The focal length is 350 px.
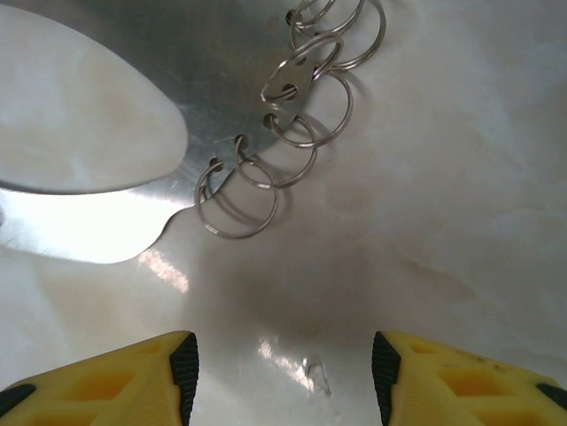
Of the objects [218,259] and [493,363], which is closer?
[493,363]

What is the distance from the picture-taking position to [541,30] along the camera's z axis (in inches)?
3.50

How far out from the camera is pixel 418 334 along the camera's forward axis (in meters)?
0.10

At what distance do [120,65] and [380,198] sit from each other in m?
0.08

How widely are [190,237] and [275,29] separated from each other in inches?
2.51

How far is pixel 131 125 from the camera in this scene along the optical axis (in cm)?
10.2

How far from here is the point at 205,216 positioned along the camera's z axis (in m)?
0.10

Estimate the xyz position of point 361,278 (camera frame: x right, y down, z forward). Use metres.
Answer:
(0.023, 0.018, 0.102)

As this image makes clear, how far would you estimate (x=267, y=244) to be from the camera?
0.10 metres

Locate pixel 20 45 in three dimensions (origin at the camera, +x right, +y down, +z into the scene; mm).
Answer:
(-78, -50, 102)

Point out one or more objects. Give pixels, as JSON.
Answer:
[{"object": "small split rings", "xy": [237, 200]}]

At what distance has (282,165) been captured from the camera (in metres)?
0.10

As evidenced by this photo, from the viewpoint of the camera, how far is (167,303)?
0.11m

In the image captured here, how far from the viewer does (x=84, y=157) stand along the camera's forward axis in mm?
105

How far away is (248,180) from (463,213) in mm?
61

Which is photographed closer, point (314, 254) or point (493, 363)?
point (493, 363)

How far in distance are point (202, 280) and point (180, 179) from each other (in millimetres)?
31

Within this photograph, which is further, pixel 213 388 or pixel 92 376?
pixel 213 388
